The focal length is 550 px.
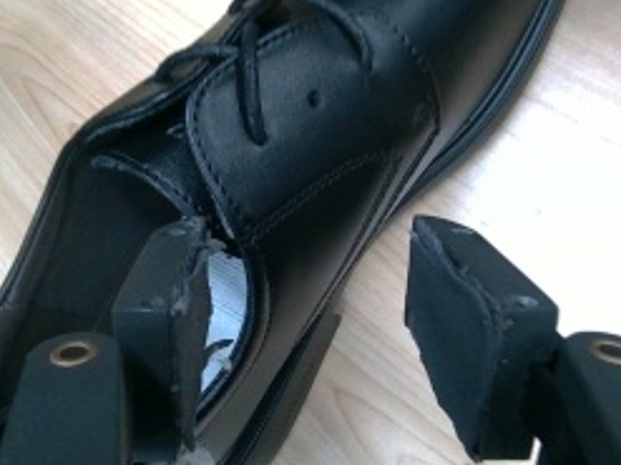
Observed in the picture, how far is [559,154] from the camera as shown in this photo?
196 millimetres

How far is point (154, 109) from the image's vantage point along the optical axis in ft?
0.35

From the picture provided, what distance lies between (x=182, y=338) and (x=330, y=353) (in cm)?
13.9

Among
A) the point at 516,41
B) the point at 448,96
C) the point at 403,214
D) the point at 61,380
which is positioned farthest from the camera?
the point at 403,214

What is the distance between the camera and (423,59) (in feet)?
0.50

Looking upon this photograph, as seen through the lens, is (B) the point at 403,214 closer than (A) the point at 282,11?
No

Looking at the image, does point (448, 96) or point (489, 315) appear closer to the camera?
point (489, 315)

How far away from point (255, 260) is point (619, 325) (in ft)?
0.44

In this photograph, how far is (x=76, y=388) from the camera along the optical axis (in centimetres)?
6.1

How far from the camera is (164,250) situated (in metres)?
0.09

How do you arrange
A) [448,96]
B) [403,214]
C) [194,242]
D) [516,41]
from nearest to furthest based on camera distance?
1. [194,242]
2. [448,96]
3. [516,41]
4. [403,214]

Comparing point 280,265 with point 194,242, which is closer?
point 194,242

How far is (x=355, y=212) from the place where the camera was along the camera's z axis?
144mm

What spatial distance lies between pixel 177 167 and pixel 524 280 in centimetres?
6.3

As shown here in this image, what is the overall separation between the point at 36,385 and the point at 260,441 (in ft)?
0.43

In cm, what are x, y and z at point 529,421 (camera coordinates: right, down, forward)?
(2.9, 2.6, 7.6)

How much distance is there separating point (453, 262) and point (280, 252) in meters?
0.05

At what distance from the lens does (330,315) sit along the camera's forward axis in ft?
0.66

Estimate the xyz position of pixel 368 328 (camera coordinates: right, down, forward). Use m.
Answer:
(0.021, 0.035, 0.204)

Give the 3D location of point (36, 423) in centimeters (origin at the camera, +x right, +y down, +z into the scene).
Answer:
(-2.9, 2.0, 5.6)

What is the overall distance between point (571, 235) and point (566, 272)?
13mm

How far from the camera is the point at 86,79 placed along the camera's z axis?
0.27 m

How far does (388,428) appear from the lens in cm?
19.5
